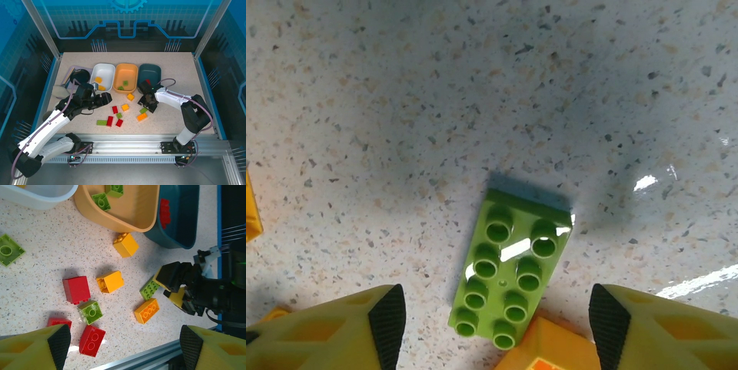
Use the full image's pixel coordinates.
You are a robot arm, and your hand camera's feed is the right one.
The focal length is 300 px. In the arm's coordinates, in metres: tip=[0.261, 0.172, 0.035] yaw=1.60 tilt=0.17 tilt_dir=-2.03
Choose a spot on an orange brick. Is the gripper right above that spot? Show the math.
Orange brick: at (557, 352)
Spot straight below the gripper: (504, 265)
Gap right in the picture ≈ 0.021 m
Gap up in the picture ≈ -0.033 m
Picture right, in the arm's axes = (cos(yaw), sin(yaw)) = (cos(1.60), sin(1.60)) = (-0.029, 1.000)
Picture up, in the arm's axes = (-sin(yaw), cos(yaw)) = (-1.000, -0.029)
Move = gap right × picture right + gap up × picture up = 0.021 × (-0.029, 1.000) + (-0.033) × (-1.000, -0.029) = (0.032, 0.022) m
New position = tip + move = (0.261, 0.172) + (0.032, 0.022) = (0.293, 0.194) m
Distance to move = √(0.032² + 0.022²) = 0.039 m
Lined up (within 0.02 m)? 0.039 ≥ 0.02, so no
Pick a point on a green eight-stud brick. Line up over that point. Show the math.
Green eight-stud brick: at (511, 270)
Spot straight below the gripper: (504, 265)
Gap right in the picture ≈ 0.003 m
Gap up in the picture ≈ -0.002 m
Picture right, in the arm's axes = (cos(yaw), sin(yaw)) = (cos(1.60), sin(1.60)) = (-0.029, 1.000)
Picture up, in the arm's axes = (-sin(yaw), cos(yaw)) = (-1.000, -0.029)
Move = gap right × picture right + gap up × picture up = 0.003 × (-0.029, 1.000) + (-0.002) × (-1.000, -0.029) = (0.002, 0.003) m
New position = tip + move = (0.261, 0.172) + (0.002, 0.003) = (0.263, 0.175) m
Distance to move = √(0.002² + 0.003²) = 0.004 m
Lined up to begin with (within 0.02 m)? 0.004 < 0.02, so yes
